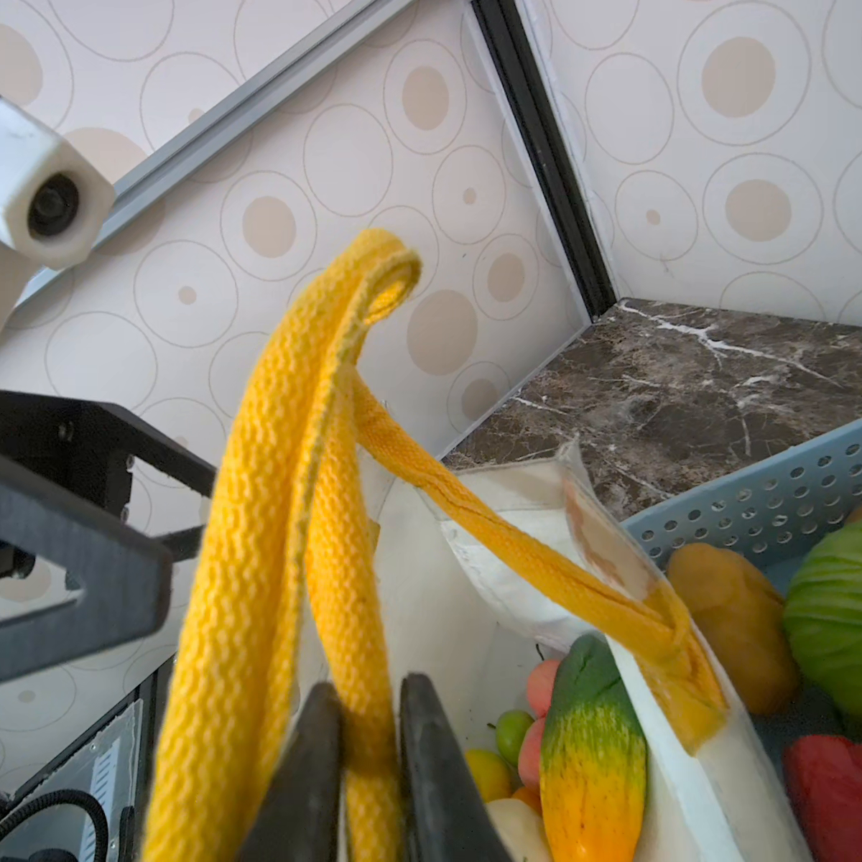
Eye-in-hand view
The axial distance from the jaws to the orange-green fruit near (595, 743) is 8 centimetres.
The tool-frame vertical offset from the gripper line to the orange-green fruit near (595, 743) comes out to 15 centimetres down.
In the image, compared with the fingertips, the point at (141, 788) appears lower.
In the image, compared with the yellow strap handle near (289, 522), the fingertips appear lower.
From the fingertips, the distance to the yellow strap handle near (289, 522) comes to 4 centimetres.
